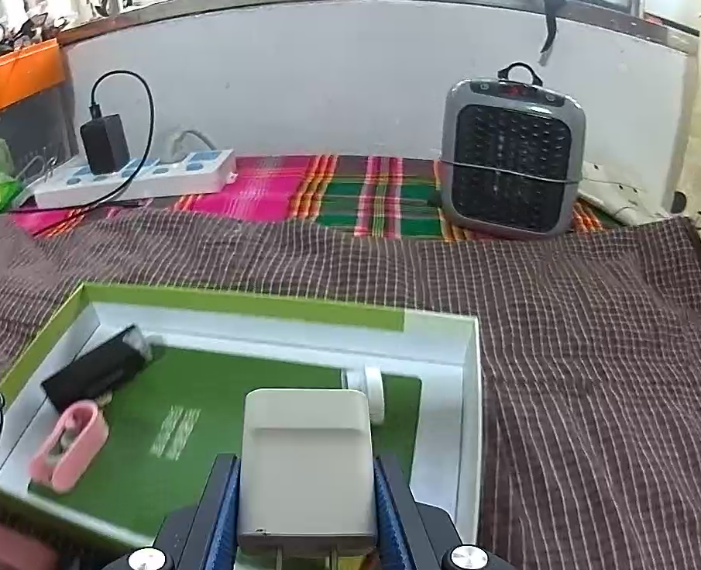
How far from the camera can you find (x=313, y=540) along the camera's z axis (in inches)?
3.72

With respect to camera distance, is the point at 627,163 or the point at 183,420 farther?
the point at 627,163

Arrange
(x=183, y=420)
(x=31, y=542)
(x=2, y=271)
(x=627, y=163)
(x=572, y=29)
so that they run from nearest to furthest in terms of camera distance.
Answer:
(x=31, y=542) < (x=183, y=420) < (x=2, y=271) < (x=572, y=29) < (x=627, y=163)

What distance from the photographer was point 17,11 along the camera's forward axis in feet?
1.686

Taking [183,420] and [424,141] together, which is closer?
[183,420]

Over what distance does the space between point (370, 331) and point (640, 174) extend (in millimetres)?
465

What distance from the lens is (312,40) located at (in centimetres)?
54.0

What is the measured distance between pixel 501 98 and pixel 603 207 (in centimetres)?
19.2

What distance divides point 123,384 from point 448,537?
22.3 centimetres

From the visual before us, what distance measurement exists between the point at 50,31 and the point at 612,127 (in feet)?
2.540

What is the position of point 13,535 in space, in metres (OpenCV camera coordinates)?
(-0.148, 0.107, 0.150)

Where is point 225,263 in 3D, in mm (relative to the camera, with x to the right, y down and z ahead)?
(-92, -17, 343)

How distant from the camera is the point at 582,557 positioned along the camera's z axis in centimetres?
16.7

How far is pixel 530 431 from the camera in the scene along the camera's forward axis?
0.225m

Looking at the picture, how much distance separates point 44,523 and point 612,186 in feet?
1.892

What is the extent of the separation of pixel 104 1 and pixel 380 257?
0.629 meters

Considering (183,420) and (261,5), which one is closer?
(183,420)

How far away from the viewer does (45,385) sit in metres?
0.211

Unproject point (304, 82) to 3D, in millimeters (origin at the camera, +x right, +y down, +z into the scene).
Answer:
(-54, -260, 571)

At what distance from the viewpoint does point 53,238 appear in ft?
1.296

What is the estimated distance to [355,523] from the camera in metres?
0.096

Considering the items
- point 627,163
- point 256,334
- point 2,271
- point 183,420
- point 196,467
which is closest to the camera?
point 196,467

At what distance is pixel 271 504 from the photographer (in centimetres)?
9.7
